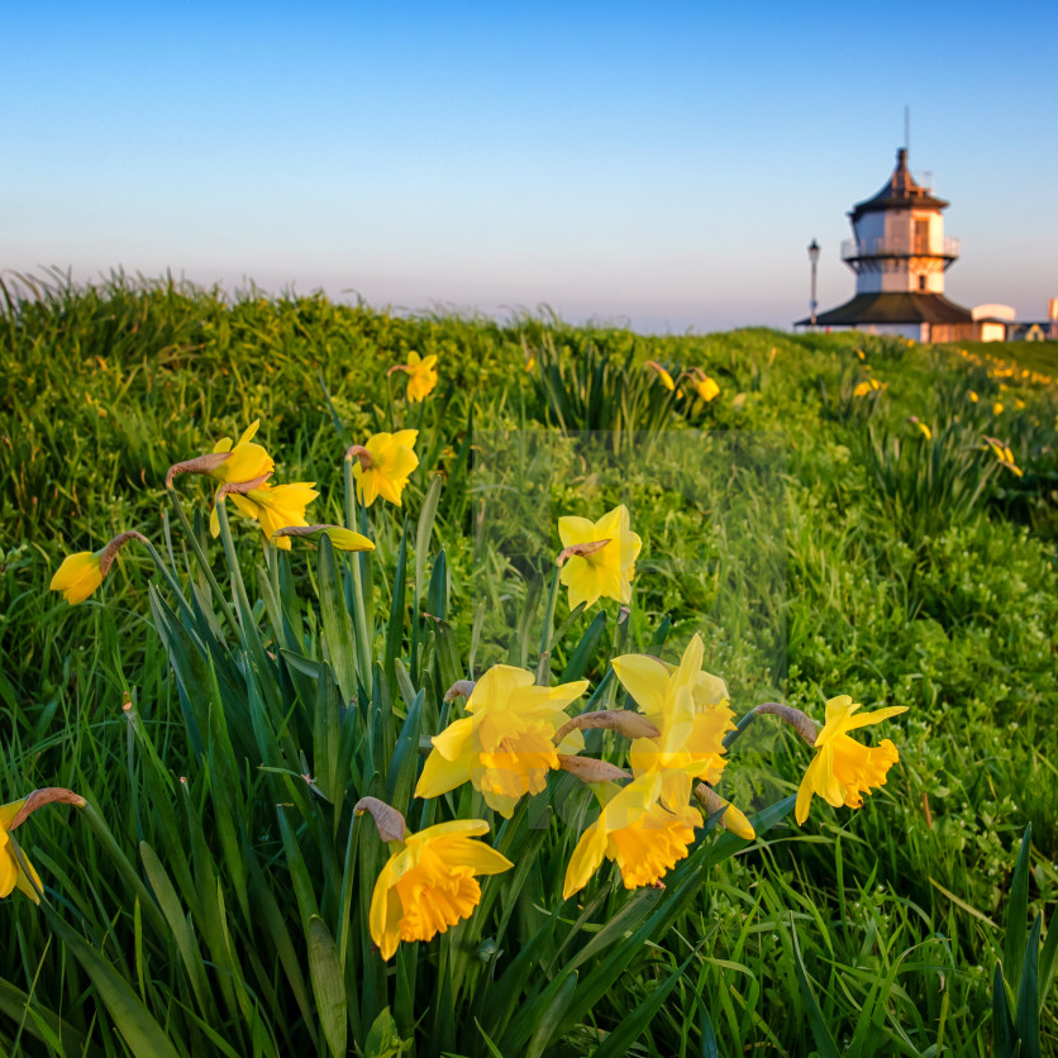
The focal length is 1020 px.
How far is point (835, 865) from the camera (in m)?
0.912
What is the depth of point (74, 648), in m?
1.063
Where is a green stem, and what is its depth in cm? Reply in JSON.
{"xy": [357, 581], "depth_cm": 74.5}
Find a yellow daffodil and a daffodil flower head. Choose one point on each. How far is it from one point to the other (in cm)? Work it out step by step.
Yellow daffodil: pixel (677, 721), depth ≈ 48.8 cm
Daffodil flower head: pixel (503, 739), depth ≈ 49.7 cm
Offset across the image ≈ 8.5 cm
Depth offset = 49.7 − 48.8 = 0.9 cm
Distance = √(offset across the image² + depth offset²) = √(8.5² + 0.9²) = 8.5 cm
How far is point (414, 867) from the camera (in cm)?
47.6
